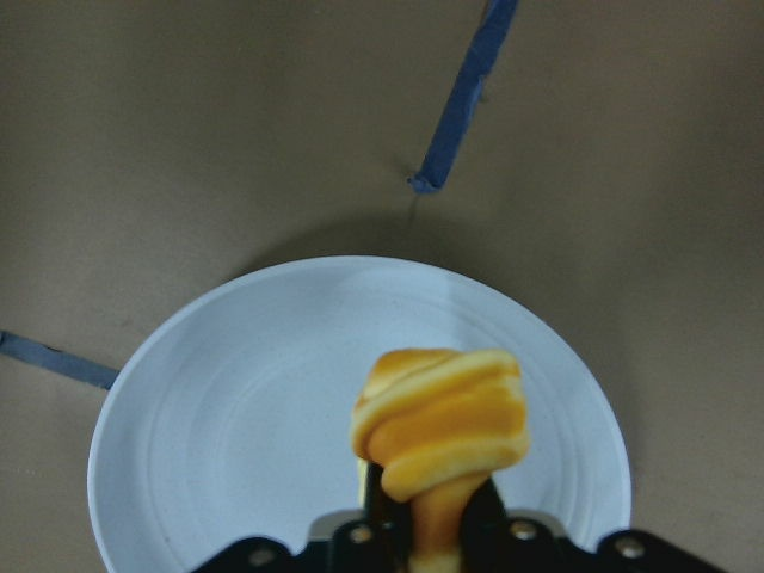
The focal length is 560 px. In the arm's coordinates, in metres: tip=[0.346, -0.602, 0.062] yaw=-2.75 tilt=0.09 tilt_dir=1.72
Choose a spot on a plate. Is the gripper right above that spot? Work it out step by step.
Plate: at (221, 444)
Spot straight below the gripper: (417, 398)
Error right in the picture ≈ -0.080 m
Error up in the picture ≈ -0.018 m
Picture right, in the arm's axes = (cos(yaw), sin(yaw)) = (cos(-2.75), sin(-2.75)) = (-0.924, -0.382)
Picture up, in the arm's axes = (-sin(yaw), cos(yaw)) = (0.382, -0.924)
Move = error right × picture right + error up × picture up = -0.080 × (-0.924, -0.382) + (-0.018) × (0.382, -0.924) = (0.067, 0.047) m
Target = tip + move = (0.346, -0.602) + (0.067, 0.047) = (0.413, -0.555) m
Length of the move = √(0.067² + 0.047²) = 0.082 m
Lined up (within 0.02 m)? 0.082 ≥ 0.02, so no
